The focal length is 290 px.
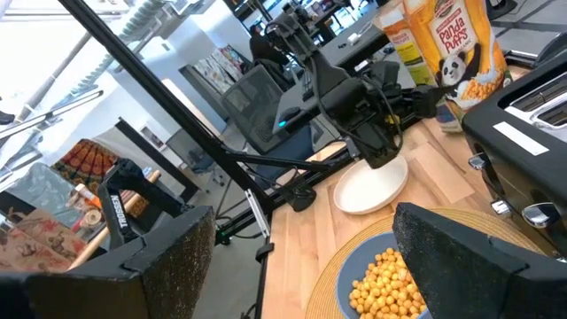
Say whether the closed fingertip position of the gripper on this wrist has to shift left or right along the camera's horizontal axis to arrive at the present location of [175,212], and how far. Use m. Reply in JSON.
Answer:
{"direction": "left", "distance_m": 0.328}

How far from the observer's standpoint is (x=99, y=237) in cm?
181.9

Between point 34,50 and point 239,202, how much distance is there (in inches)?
125.24

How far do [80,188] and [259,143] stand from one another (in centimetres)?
141.4

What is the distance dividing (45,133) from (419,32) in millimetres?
5033

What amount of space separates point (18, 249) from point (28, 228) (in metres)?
0.14

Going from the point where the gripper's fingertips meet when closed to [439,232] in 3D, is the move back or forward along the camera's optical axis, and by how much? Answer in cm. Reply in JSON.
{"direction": "back", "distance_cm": 2.7}

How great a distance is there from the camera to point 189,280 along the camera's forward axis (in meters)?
0.08

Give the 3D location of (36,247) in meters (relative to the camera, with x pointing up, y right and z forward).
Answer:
(-0.471, -1.332, 1.546)

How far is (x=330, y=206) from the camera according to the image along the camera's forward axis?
0.72m

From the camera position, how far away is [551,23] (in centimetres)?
211.5

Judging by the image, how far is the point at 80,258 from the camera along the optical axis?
5.470ft

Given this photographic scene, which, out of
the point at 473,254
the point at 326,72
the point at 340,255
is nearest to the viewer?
the point at 473,254

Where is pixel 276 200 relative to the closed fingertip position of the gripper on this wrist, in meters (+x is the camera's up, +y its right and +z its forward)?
(-0.106, -0.023, 0.797)

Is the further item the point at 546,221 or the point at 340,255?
the point at 340,255

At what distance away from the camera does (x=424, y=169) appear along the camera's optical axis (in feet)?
1.97

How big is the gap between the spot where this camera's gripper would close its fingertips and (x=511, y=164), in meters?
0.30

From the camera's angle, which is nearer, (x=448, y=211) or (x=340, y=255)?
(x=448, y=211)

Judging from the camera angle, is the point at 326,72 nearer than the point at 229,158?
Yes

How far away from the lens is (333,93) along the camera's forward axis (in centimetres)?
48.2

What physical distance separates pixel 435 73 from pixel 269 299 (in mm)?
573

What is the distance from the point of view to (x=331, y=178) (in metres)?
0.82

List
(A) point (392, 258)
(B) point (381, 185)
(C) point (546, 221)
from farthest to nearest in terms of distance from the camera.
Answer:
(B) point (381, 185) → (A) point (392, 258) → (C) point (546, 221)

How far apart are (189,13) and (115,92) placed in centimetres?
178.3

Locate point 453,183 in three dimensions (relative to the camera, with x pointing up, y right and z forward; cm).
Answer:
(-4.2, 32.0, 52.7)

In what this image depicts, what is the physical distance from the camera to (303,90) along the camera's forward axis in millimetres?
1424

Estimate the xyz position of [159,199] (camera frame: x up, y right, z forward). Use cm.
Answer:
(-11.2, -35.3, 82.9)
